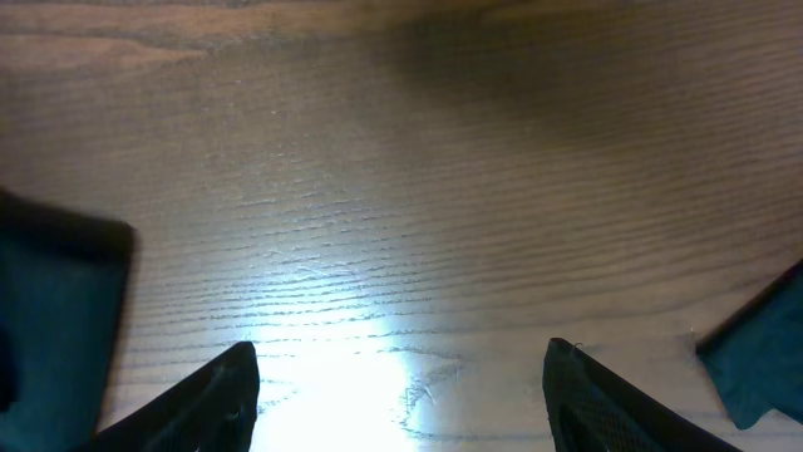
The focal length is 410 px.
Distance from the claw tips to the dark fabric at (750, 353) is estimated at 242 millimetres.
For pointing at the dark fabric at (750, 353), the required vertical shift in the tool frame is down.
